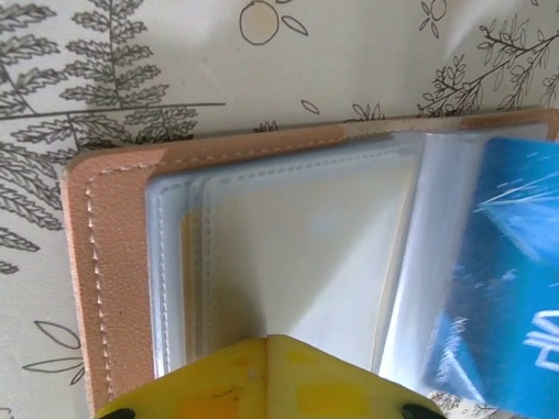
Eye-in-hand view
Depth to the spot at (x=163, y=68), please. The camera sees the spot at (x=163, y=68) at a depth of 71 mm.
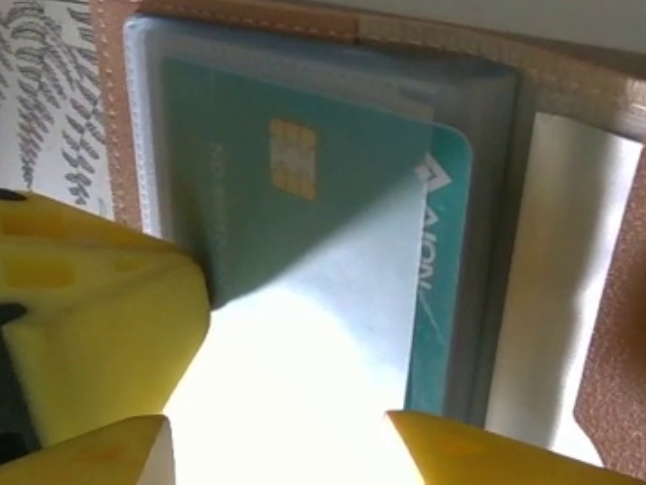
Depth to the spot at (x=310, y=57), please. The camera sees the spot at (x=310, y=57) at a depth of 93 mm.
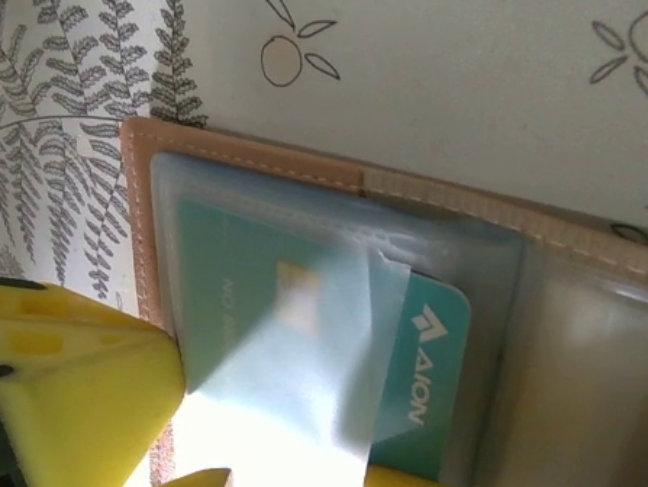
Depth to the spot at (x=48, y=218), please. The camera sees the spot at (x=48, y=218) at a depth of 160 mm.
